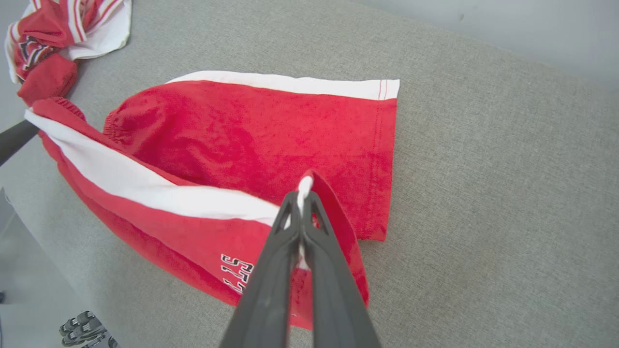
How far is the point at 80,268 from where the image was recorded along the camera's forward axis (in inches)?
10.38

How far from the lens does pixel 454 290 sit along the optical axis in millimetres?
173

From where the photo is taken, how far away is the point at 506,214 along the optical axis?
178mm

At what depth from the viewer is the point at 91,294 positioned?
0.825 ft

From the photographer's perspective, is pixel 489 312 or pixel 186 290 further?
pixel 186 290

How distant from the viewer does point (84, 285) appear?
0.841 feet

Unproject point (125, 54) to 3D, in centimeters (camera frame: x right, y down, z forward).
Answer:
(-24.6, -16.1, 31.1)

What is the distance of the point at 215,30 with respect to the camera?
286 mm

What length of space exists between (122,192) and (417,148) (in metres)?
0.225

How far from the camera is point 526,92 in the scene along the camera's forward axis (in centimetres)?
20.4

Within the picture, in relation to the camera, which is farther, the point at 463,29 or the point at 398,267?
the point at 463,29

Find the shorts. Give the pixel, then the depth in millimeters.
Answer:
(251,131), 226 millimeters

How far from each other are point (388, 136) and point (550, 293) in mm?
166

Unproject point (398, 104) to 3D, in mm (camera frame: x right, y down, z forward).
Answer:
(84, -63, 218)

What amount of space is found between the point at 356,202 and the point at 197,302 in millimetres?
173

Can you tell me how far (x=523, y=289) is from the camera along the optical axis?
16.5 centimetres

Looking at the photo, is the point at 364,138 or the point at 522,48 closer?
the point at 364,138

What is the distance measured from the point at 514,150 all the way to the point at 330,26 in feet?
0.715
